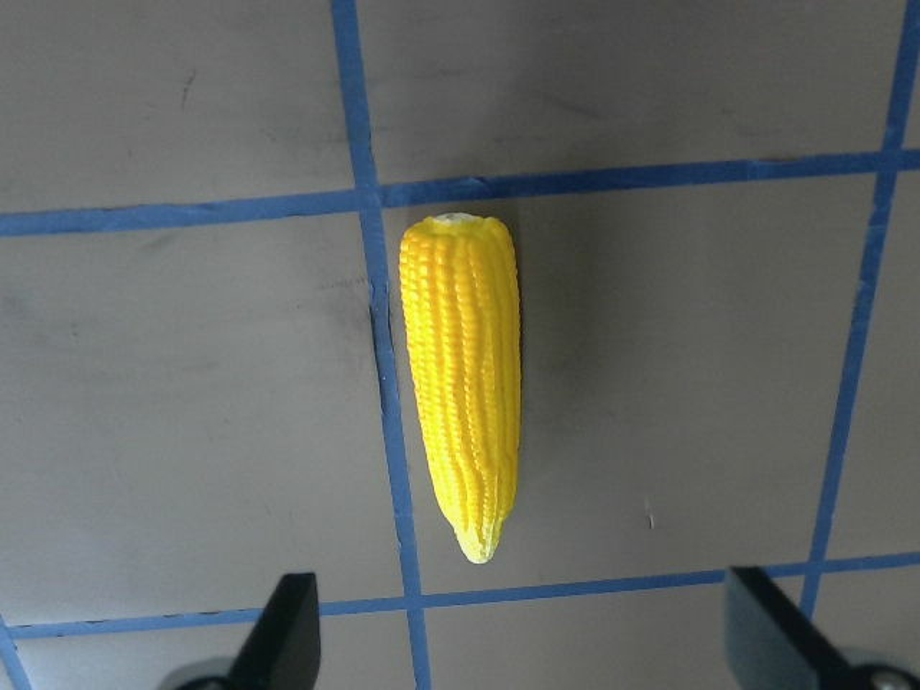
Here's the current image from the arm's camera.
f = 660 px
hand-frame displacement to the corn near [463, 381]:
0.5 inches left, then 1.2 inches up, then 5.1 inches forward.
